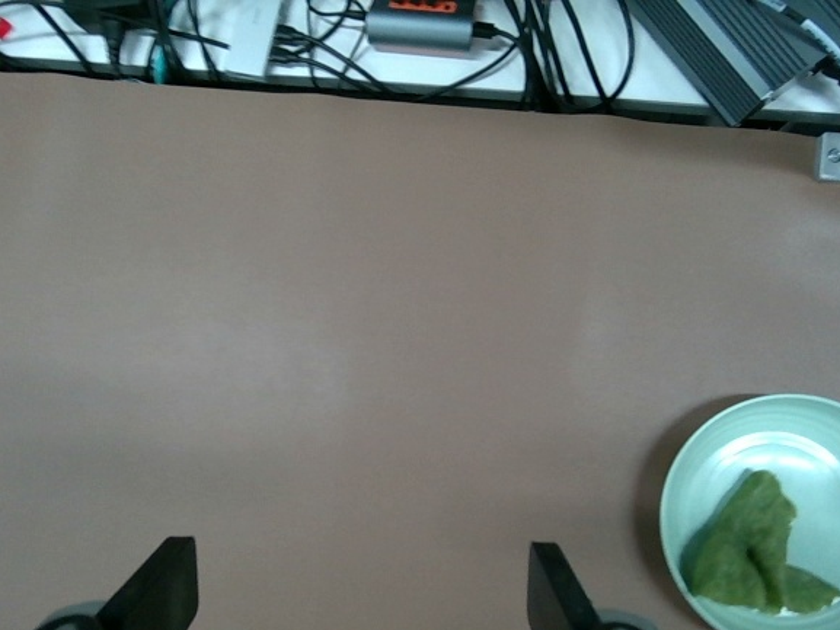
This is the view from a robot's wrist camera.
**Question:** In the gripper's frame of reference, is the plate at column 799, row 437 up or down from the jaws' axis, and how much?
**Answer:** down 2.8 centimeters

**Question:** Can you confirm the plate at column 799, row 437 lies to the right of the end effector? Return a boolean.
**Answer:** true

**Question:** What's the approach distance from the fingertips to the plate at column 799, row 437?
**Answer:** about 28.2 centimeters

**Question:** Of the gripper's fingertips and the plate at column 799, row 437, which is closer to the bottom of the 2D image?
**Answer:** the gripper's fingertips

